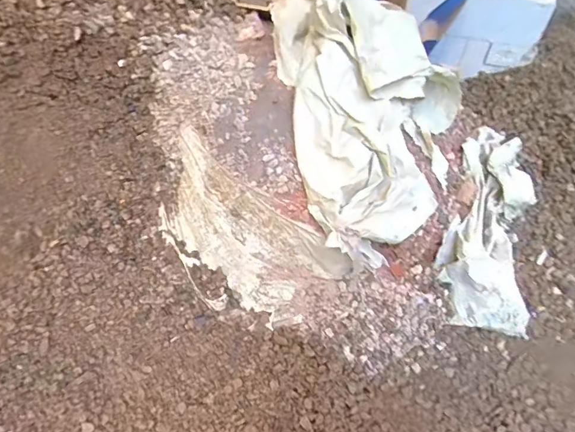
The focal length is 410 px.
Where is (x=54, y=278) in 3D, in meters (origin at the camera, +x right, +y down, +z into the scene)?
(-0.786, 0.209, 1.395)

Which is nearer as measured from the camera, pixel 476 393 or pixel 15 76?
pixel 476 393

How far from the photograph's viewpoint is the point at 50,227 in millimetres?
1446

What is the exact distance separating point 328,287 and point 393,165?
1.508 ft

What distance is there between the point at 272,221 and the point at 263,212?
0.146 feet

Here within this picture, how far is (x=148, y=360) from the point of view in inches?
54.03

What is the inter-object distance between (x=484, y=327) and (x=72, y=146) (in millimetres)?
1516

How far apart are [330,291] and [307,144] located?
1.640 ft

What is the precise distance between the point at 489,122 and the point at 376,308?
96.8 cm

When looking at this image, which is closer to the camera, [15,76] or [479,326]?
[479,326]

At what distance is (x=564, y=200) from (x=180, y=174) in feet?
4.38

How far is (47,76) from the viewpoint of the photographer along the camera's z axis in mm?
1454

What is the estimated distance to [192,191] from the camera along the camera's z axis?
57.24 inches

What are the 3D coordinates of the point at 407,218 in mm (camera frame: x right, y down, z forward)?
(394, 10, 1365)

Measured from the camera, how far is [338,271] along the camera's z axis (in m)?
1.41

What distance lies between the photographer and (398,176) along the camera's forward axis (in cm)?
135.9

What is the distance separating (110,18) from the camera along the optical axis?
151.8cm

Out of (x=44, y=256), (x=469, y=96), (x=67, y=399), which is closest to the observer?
(x=67, y=399)

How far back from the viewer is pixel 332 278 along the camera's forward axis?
4.634 feet

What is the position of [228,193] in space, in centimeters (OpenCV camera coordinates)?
(-20.6, -7.8, 144.2)

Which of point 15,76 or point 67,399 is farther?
point 15,76

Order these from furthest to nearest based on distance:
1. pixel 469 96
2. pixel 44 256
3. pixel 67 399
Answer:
pixel 469 96
pixel 44 256
pixel 67 399

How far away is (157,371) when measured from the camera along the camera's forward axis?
1.35 m
